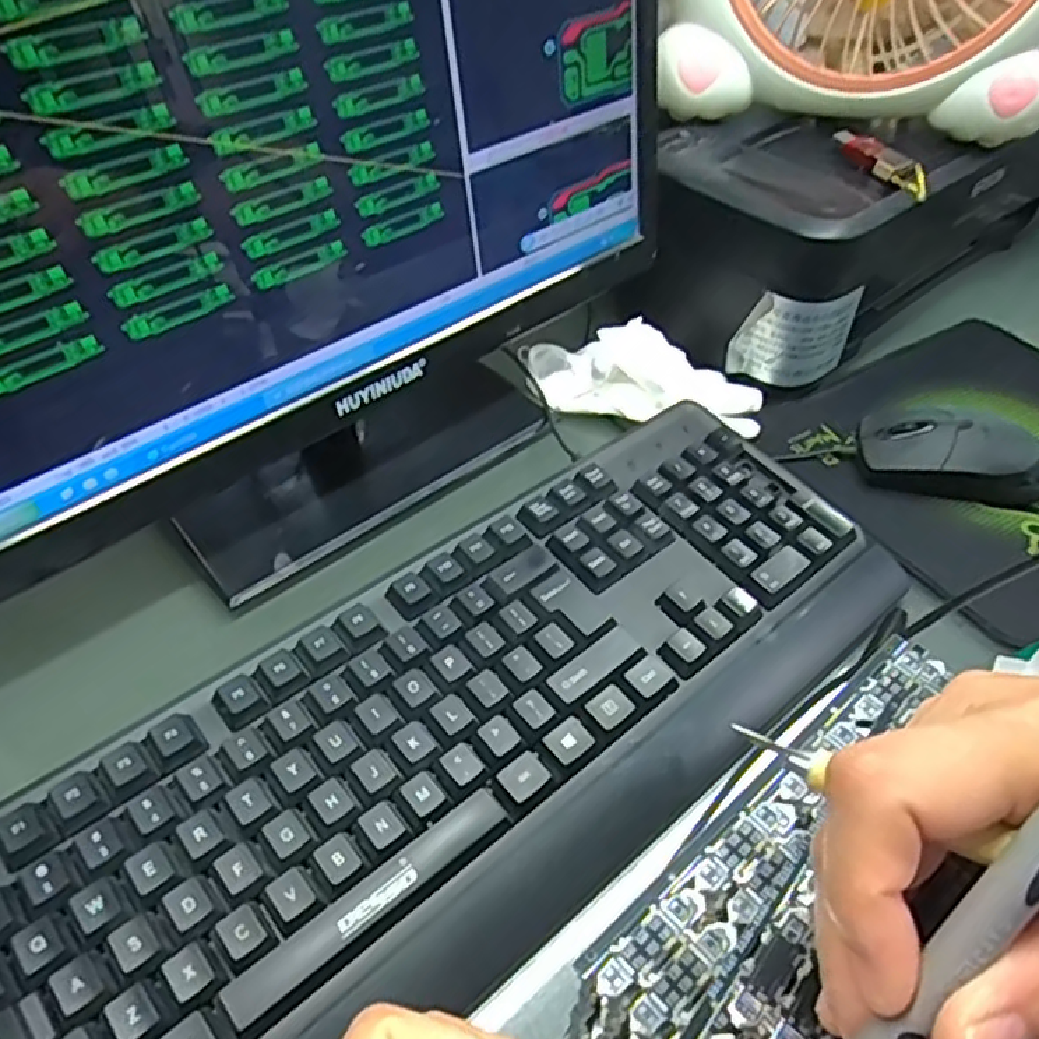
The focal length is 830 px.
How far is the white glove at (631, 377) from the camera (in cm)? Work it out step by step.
Opposite edges: (526, 359), (762, 391)
True size ~ 15.4 cm
Size in the image = sqrt((762 - 526)**2 + (391 - 359)**2) = 238 px
Depth = focal length * true size / size in the image = 830 * 15.4 / 238 = 53.7 cm
